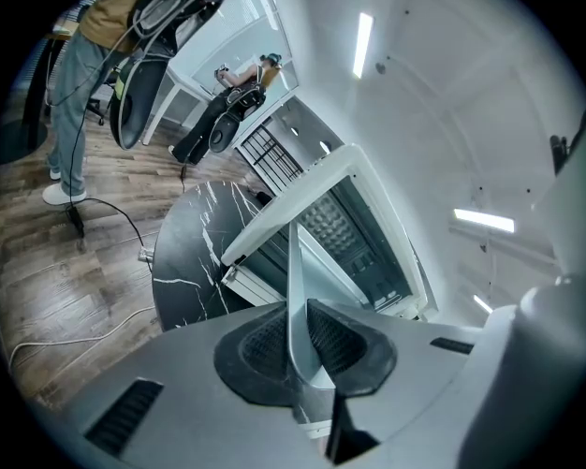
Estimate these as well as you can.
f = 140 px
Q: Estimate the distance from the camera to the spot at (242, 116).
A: About 1256 millimetres
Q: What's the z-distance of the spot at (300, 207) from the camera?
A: About 170 millimetres
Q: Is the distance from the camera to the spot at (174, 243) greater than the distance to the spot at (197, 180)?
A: No
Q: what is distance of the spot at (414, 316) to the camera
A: About 251 millimetres
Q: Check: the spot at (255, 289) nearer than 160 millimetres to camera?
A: No
